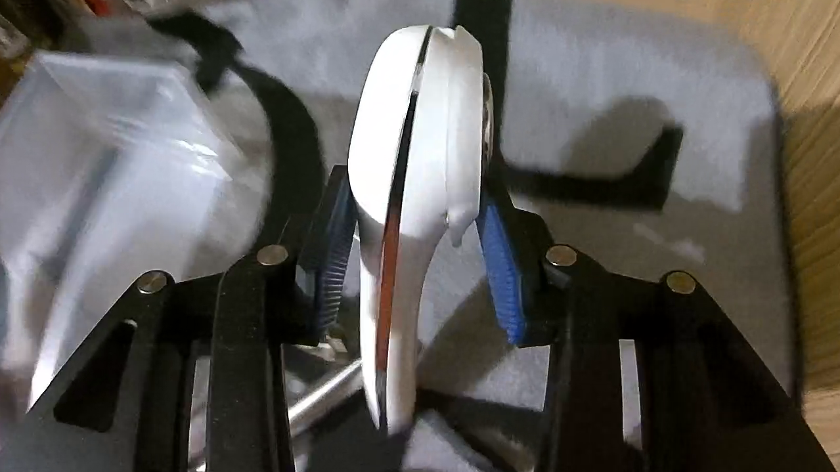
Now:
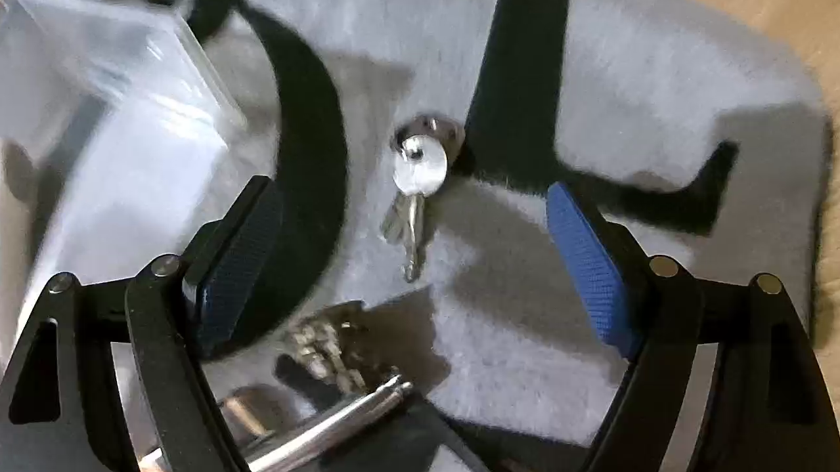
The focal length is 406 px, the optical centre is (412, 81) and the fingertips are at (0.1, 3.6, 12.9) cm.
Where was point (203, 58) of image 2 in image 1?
[207, 103]
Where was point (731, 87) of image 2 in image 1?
[668, 78]
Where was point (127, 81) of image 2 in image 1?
[141, 129]
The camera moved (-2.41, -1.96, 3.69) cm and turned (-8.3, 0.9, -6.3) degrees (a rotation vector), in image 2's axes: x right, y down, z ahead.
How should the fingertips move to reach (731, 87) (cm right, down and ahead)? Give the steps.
Match in image 1: (668, 78)
Lens distortion: too large to triangulate
Depth ≈ 17.4 cm
Right of the camera ≈ 17.8 cm
Down from the camera ≈ 0.3 cm
Offset = (right, down, depth) - fingertips = (17.8, 0.3, 17.4) - (0.1, 3.6, 12.9) = (17.7, -3.3, 4.5) cm
Between the fingers? no
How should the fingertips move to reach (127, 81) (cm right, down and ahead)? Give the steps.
Match in image 1: (141, 129)
Lens distortion: too large to triangulate
Depth ≈ 19.0 cm
Right of the camera ≈ -16.2 cm
Down from the camera ≈ 0.0 cm
Offset = (right, down, depth) - fingertips = (-16.2, 0.0, 19.0) - (0.1, 3.6, 12.9) = (-16.3, -3.6, 6.1) cm
Between the fingers? no
